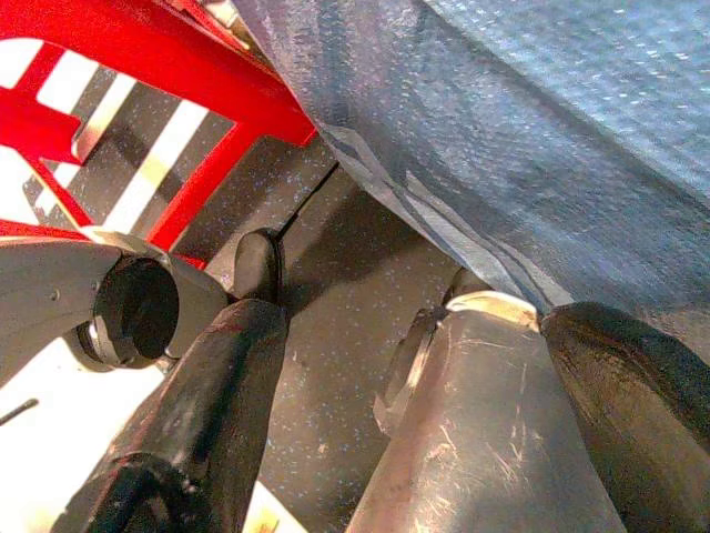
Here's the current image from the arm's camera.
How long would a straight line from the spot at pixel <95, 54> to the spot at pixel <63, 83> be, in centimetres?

56.3 centimetres

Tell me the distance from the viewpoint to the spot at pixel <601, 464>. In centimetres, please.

8.3 centimetres

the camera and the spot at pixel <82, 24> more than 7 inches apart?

Yes

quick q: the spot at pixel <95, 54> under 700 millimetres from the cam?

Yes

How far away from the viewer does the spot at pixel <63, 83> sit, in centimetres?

80.9 centimetres

